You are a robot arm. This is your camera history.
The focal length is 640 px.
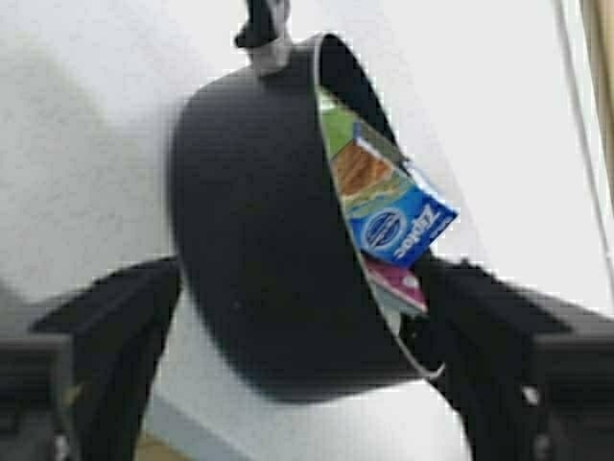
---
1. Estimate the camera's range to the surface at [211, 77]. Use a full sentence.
The surface at [211, 77] has a depth from the camera of 0.397 metres.
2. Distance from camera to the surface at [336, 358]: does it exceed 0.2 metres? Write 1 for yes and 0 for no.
1
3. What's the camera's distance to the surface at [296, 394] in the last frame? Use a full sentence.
The range from the camera to the surface at [296, 394] in the last frame is 0.360 metres.
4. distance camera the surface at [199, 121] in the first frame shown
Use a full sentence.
The camera sees the surface at [199, 121] in the first frame shown at a depth of 0.344 metres.
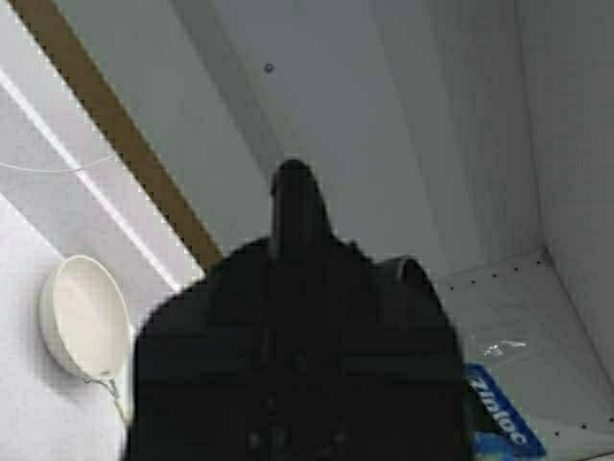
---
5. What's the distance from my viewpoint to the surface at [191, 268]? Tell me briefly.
The surface at [191, 268] sits 0.856 metres from the camera.
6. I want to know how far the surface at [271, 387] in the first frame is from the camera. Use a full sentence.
The surface at [271, 387] in the first frame has a depth from the camera of 0.354 metres.
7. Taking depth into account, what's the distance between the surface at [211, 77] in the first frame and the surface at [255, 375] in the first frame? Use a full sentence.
Measured in 3D, the distance from the surface at [211, 77] in the first frame to the surface at [255, 375] in the first frame is 0.185 metres.
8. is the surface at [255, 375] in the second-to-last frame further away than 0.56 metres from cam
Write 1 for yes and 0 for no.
0
